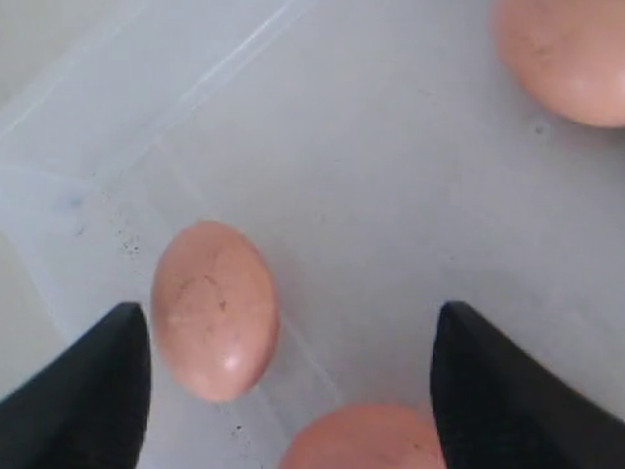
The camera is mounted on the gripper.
Can you tell how far pixel 574,384 is from the camera?
A. 10 cm B. 21 cm C. 4 cm
Answer: B
Can you tell how far pixel 342,255 is from the camera?
A. 24 cm B. 35 cm
Answer: A
Can you tell how far pixel 239,89 is from the camera?
A. 45 cm B. 26 cm C. 15 cm D. 78 cm
Answer: B
Can you tell how far pixel 311,174 is from the camera?
A. 12 cm B. 25 cm C. 6 cm D. 49 cm
Answer: B
Can you tell how far pixel 102,263 is from the camera?
A. 27 cm B. 17 cm
Answer: A
Can you tell how far pixel 192,306 is from the camera?
A. 29 cm B. 19 cm
Answer: B
Distance of pixel 231,331 from camera < 40 cm?
A. No B. Yes
Answer: B
I need the actual distance from pixel 574,384 to pixel 342,255, not the on-screen one.
A. 88 cm B. 19 cm C. 9 cm D. 40 cm
Answer: C
